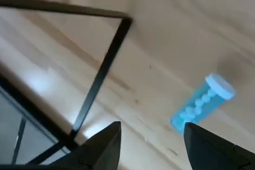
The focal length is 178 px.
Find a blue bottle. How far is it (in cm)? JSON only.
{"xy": [203, 104], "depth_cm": 15.5}
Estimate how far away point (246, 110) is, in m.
0.156
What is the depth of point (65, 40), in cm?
21.4
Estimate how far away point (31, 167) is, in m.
0.035
